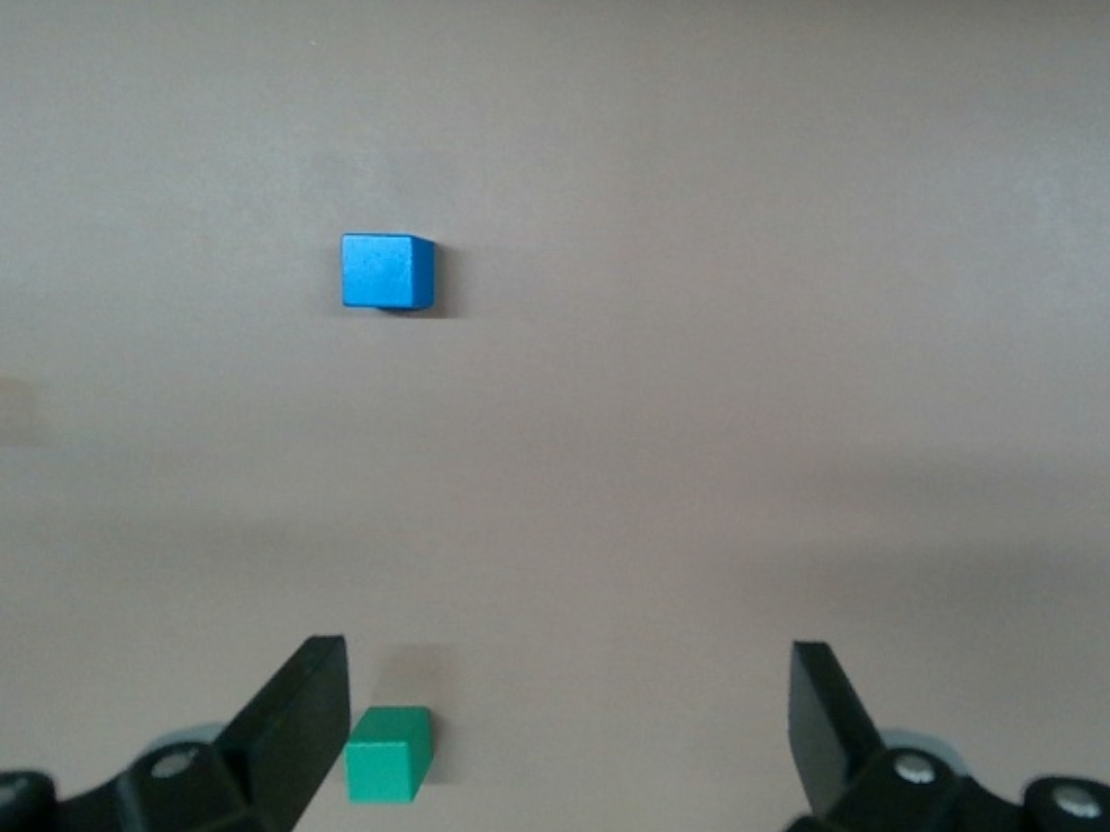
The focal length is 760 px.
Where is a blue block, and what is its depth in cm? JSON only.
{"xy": [385, 267], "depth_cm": 50.0}
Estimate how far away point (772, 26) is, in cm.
52.6
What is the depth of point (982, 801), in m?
0.104
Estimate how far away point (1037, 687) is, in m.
0.575
